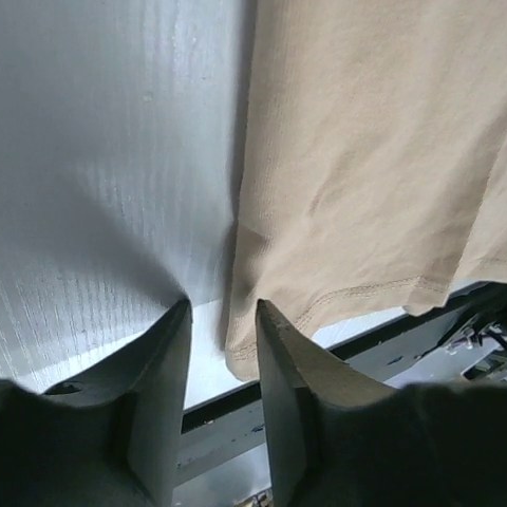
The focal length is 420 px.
1. Report the depth value at the black rail at (413, 343). Give it in cm. Roughly is fine.
roughly 37 centimetres
2. How far to the left or right of where the gripper is pointing is the black rail at (413, 343)? Give it in cm. Roughly is fine.
18 centimetres right
